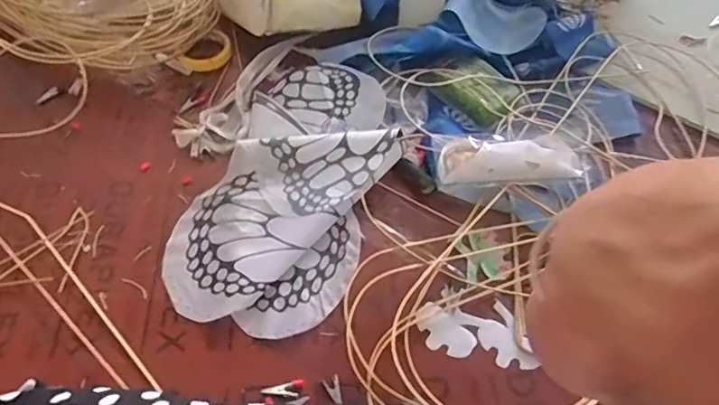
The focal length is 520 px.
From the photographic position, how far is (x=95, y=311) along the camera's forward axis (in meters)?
0.643

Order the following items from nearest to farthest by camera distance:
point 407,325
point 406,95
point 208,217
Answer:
point 407,325 < point 208,217 < point 406,95

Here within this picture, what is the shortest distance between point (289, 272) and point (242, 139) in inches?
8.93

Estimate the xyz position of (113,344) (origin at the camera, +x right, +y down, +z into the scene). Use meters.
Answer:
(-0.290, 0.168, 0.619)

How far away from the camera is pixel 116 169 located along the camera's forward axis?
0.770m

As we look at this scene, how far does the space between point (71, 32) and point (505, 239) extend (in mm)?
766

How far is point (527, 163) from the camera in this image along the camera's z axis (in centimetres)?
71.7

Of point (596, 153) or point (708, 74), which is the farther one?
point (708, 74)

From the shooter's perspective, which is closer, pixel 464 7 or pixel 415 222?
pixel 415 222

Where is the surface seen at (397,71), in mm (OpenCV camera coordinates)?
(62, -212, 850)

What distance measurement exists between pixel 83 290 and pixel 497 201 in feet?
1.847

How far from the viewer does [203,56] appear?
916 mm

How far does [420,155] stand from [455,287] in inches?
8.28

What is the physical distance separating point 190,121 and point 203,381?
41.1 cm

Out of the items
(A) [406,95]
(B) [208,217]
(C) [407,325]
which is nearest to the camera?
(C) [407,325]

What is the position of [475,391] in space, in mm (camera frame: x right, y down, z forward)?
(135, 220, 609)

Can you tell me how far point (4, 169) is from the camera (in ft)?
2.443

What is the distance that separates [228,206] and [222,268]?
0.096 m

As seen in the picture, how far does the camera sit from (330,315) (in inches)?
25.81

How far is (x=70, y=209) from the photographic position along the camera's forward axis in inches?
28.53

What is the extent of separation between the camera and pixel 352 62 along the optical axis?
84.0 cm

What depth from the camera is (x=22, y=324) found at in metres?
0.636
